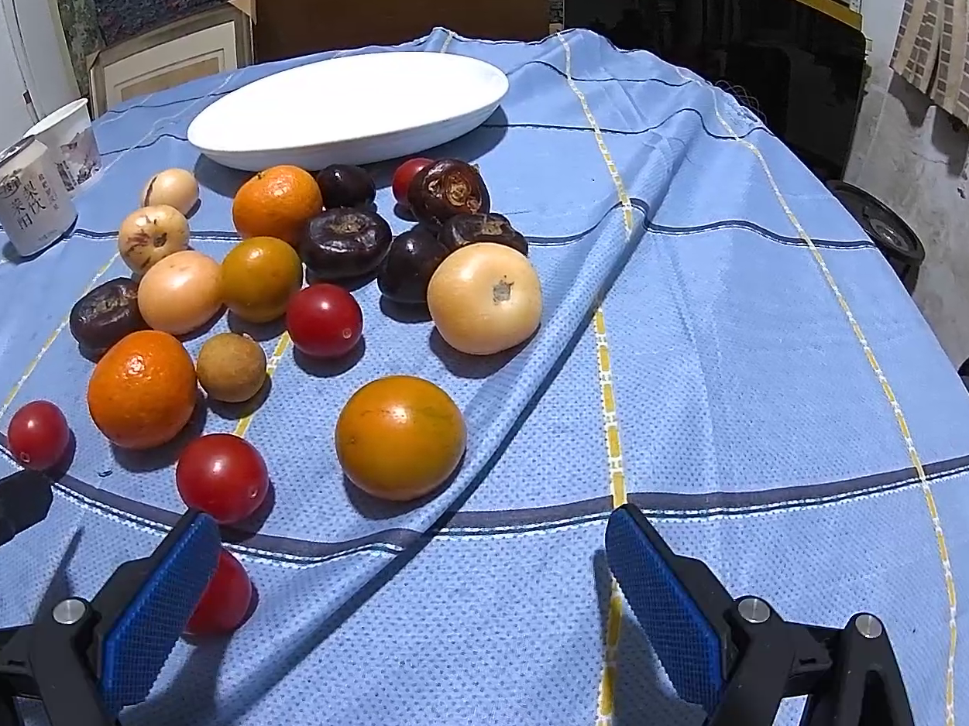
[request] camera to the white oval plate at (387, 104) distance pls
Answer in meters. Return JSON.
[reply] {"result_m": 0.367}
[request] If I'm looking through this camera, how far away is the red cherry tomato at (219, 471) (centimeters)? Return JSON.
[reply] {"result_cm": 13.3}
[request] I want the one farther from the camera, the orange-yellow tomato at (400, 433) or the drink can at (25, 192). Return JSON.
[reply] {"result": "drink can"}
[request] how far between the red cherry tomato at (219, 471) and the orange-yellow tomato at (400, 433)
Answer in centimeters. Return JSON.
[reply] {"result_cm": 5.7}
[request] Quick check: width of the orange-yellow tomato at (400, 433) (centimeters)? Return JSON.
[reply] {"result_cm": 3.5}
